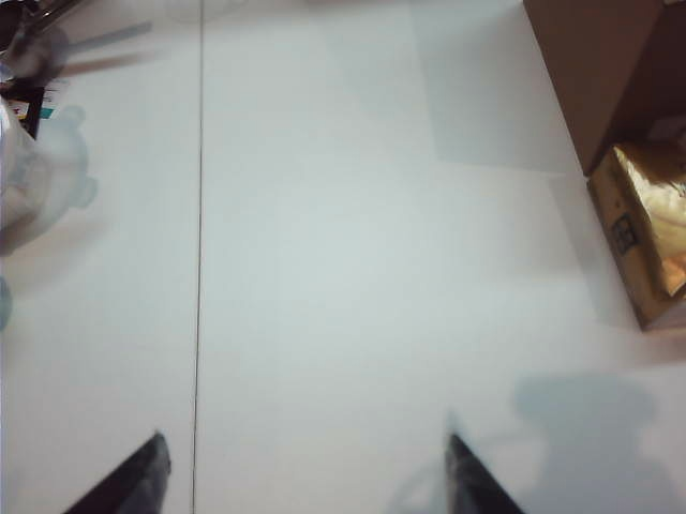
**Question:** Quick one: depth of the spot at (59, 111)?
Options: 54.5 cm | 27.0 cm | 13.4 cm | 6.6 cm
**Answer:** 54.5 cm

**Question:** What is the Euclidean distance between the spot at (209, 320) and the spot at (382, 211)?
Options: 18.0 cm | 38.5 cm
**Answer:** 18.0 cm

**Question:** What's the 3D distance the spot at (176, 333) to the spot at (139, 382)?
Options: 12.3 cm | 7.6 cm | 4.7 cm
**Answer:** 4.7 cm

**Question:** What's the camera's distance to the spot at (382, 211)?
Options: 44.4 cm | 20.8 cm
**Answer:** 44.4 cm

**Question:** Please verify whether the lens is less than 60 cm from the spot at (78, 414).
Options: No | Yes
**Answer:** Yes

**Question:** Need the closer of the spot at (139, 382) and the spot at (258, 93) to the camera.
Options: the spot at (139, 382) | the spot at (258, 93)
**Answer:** the spot at (139, 382)

